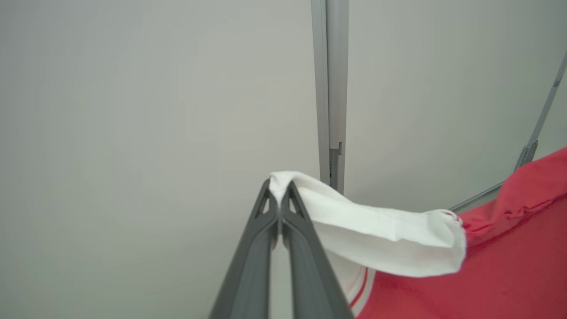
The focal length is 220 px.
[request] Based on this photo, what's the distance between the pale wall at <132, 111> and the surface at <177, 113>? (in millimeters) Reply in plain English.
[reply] The straight-line distance between the pale wall at <132, 111> and the surface at <177, 113> is 56 millimeters.
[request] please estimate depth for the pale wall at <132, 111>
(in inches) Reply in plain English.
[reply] The pale wall at <132, 111> is at a depth of 11.1 inches.
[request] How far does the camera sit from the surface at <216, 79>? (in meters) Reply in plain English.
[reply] The distance from the camera to the surface at <216, 79> is 0.295 meters.
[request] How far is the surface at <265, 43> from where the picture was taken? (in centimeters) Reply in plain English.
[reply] From the viewpoint of this photo, the surface at <265, 43> is 29.8 centimeters away.
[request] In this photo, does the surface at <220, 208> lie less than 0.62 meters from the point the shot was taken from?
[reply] Yep
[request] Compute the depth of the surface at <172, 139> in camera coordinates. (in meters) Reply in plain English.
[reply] From where the picture was taken, the surface at <172, 139> is about 0.314 meters away.
